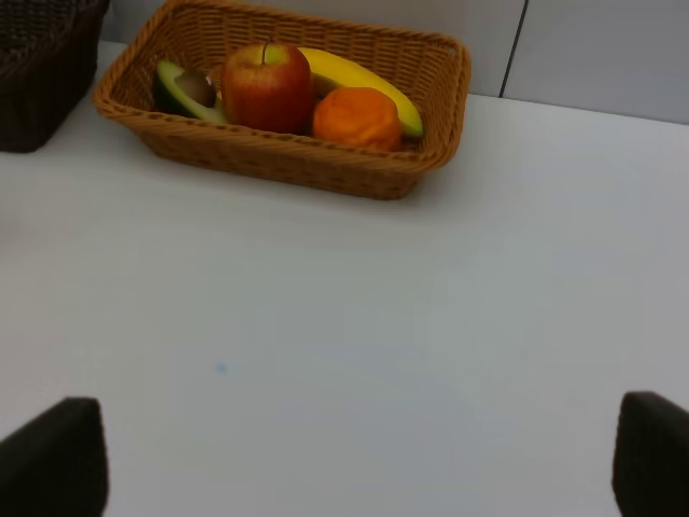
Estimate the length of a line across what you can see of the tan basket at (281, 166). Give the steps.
Physical span ≈ 29.5 cm
Opposite edges: (109, 68), (461, 125)
Span in the image = √((461 − 109)² + (125 − 68)²) = 357 px
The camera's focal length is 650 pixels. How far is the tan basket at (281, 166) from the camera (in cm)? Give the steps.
Depth = focal length × physical span / span in the image = 650 × 29.5 / 357 = 53.7 cm
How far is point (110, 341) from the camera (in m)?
0.45
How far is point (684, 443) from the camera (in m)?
0.09
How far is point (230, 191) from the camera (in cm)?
55.9
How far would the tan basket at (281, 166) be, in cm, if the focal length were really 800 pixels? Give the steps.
Depth = focal length × physical span / span in the image = 800 × 29.5 / 357 = 66.1 cm
